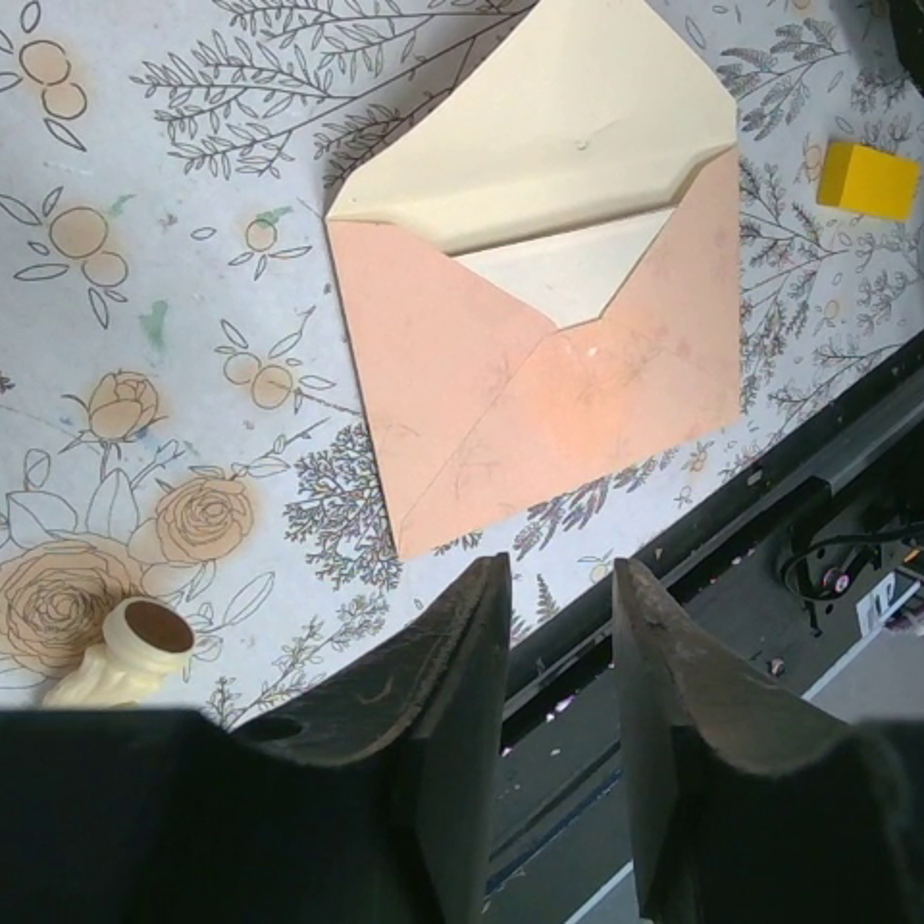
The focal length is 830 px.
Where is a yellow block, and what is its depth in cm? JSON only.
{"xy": [867, 183], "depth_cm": 34.3}
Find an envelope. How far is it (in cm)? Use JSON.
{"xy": [532, 230], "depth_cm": 27.0}
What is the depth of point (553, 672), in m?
0.353
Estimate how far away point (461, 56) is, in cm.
23.8
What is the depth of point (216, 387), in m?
0.227
